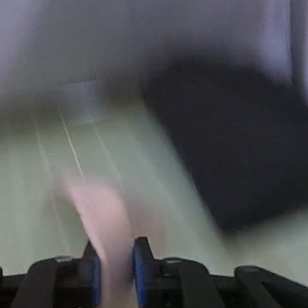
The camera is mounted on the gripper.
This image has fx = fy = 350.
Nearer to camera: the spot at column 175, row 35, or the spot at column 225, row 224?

The spot at column 225, row 224

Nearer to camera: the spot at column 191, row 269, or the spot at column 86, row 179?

The spot at column 191, row 269

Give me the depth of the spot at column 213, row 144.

Roughly 36.0 cm

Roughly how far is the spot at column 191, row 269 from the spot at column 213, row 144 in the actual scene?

Roughly 27.6 cm

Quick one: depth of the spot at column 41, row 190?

Roughly 37.7 cm

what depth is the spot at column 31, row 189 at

Roughly 37.9 cm

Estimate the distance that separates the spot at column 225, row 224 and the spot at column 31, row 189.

Roughly 22.0 cm

